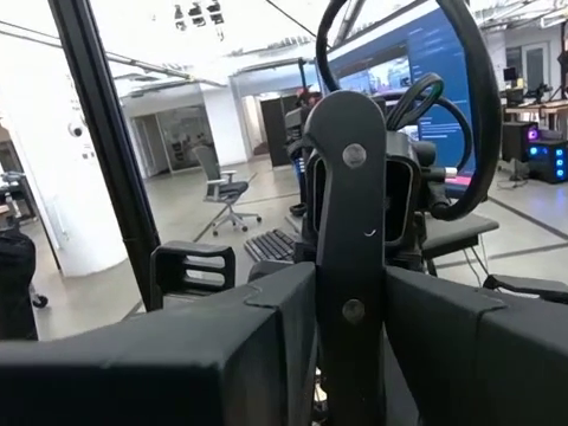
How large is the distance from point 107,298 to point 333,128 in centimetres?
397.7

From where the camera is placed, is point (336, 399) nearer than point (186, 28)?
Yes

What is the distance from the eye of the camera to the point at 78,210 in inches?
159.99

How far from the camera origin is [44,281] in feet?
14.27

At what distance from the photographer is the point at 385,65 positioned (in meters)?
0.94

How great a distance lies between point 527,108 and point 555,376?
223.17 inches

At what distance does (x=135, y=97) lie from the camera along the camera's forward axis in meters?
5.43

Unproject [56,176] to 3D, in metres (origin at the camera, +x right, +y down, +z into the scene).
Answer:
(-2.215, -0.353, 3.937)

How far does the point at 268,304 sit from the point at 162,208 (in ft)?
17.71

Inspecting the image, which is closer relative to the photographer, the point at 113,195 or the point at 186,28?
the point at 113,195

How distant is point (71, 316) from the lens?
3.43m

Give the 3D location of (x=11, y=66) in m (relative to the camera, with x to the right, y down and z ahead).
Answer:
(-2.431, -1.311, 3.640)

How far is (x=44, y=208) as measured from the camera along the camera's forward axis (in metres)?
3.98

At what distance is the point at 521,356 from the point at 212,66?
571.2cm

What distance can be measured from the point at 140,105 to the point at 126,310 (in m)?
3.20

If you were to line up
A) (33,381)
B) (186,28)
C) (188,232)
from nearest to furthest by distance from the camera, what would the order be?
(33,381) < (188,232) < (186,28)

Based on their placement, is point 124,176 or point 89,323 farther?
point 89,323

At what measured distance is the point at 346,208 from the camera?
0.10 m

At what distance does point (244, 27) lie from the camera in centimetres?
512.1

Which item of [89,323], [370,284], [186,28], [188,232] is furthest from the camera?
[186,28]

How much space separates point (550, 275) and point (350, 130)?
3101 mm

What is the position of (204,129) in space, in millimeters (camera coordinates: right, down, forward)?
(-1123, -1192, 5597)

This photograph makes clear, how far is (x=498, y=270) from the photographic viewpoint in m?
2.76
